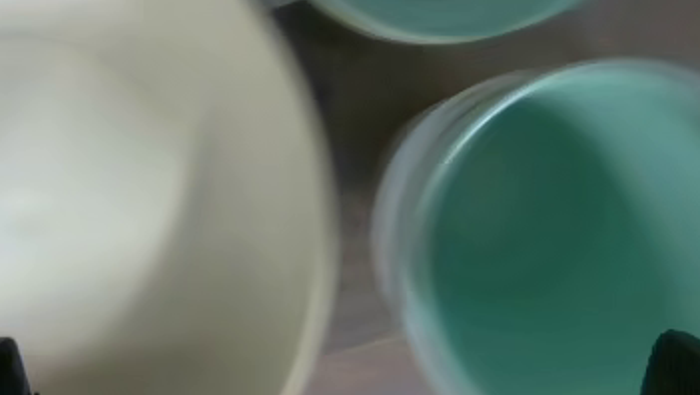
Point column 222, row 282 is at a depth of 21.5 centimeters.
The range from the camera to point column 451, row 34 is 18.1 centimeters.
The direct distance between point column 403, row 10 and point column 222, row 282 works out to 10.6 centimeters.
